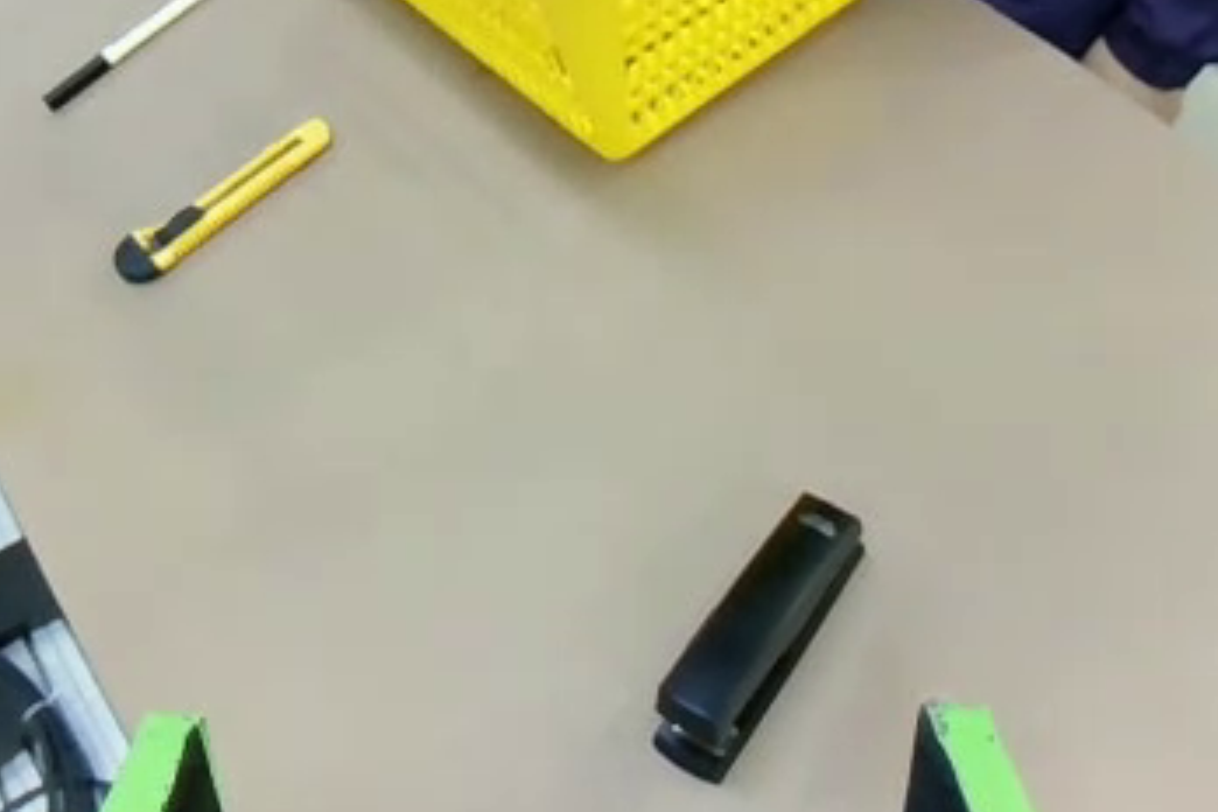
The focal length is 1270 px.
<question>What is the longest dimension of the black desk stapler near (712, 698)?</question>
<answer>approx. 0.120 meters</answer>
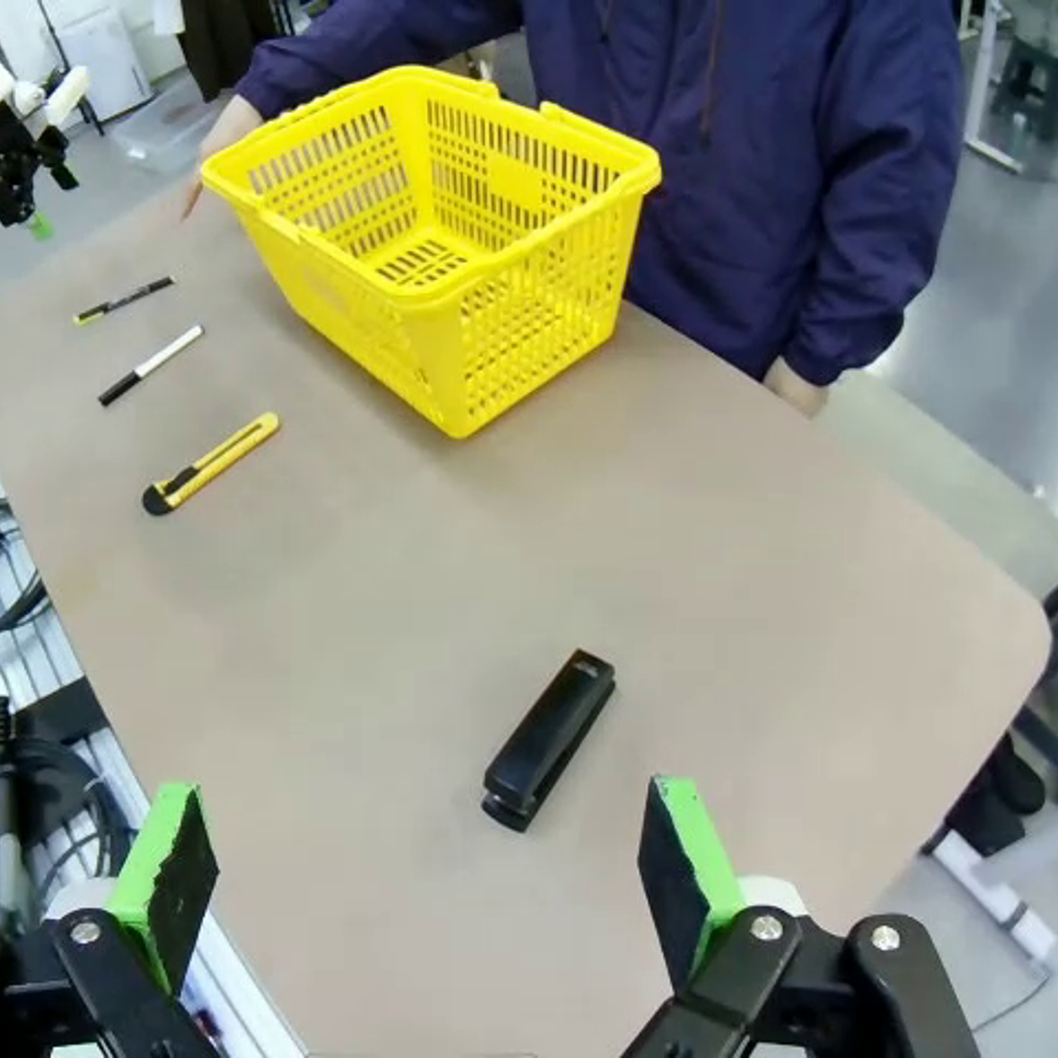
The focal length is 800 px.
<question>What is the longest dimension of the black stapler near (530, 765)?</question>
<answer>approx. 0.121 meters</answer>
